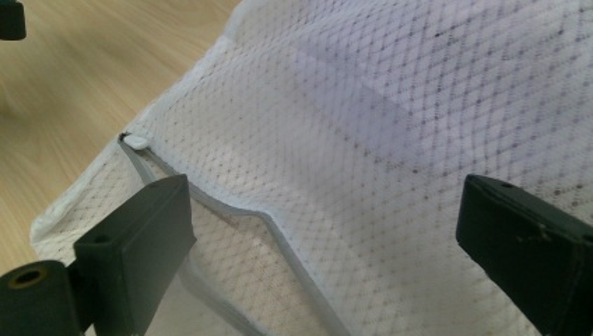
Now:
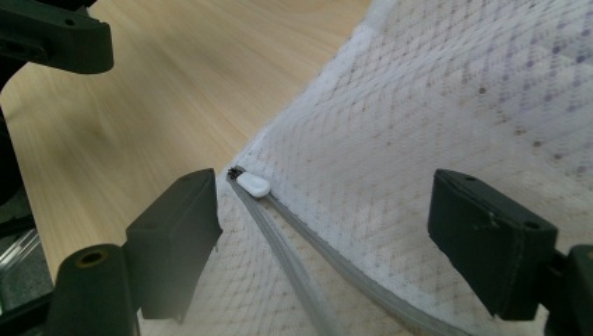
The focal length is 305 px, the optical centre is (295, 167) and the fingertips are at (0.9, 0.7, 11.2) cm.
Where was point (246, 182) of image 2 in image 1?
[130, 140]
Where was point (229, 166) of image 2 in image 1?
[120, 132]
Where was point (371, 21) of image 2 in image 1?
[227, 34]
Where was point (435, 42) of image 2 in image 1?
[263, 48]
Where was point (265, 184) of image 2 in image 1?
[143, 140]
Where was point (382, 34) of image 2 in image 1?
[234, 42]
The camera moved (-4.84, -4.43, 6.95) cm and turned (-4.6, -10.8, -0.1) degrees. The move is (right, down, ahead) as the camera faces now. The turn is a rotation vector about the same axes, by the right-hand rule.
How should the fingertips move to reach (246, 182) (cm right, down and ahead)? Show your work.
In image 1: (130, 140)
Lens distortion: small
With the camera's turn undone = (130, 140) rotated by (4.6, 10.8, 0.1) degrees = (197, 118)
Parallax in y = 118 - 182 = -64 px
Pixels from centre = 118 - 167 = -49 px
Depth = (focal length · move down - pixels from centre · move ahead) / parallax = (305 · (-4.43) - (-49) · 6.95) / (-64) = (-1351.15 - (-340.55)) / (-64) = -1010.6 / (-64) = 15.8 cm
Right of the camera = (x - centre x) · depth / focal length = (246 - 295) · 15.8 / 305 = -2.5 cm
Down from the camera = (y - centre y) · depth / focal length = (182 - 167) · 15.8 / 305 = 0.8 cm
From the fingertips = (right, down, depth) - fingertips = (-2.5, 0.8, 15.8) - (0.9, 0.7, 11.2) = (-3.4, 0.1, 4.6) cm
Between the fingers? no
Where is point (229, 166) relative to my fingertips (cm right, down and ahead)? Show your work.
In image 1: (120, 132)
Lens distortion: small
With the camera's turn undone = (120, 132) rotated by (4.6, 10.8, 0.1) degrees = (188, 111)
Parallax in y = 111 - 166 = -55 px
Pixels from centre = 111 - 167 = -56 px
Depth = (focal length · move down - pixels from centre · move ahead) / parallax = (305 · (-4.43) - (-56) · 6.95) / (-55) = (-1351.15 - (-389.2)) / (-55) = -961.95 / (-55) = 17.5 cm
Right of the camera = (x - centre x) · depth / focal length = (229 - 295) · 17.5 / 305 = -3.8 cm
Down from the camera = (y - centre y) · depth / focal length = (166 - 167) · 17.5 / 305 = -0.1 cm
From the fingertips = (right, down, depth) - fingertips = (-3.8, -0.1, 17.5) - (0.9, 0.7, 11.2) = (-4.7, -0.8, 6.3) cm
Between the fingers? no
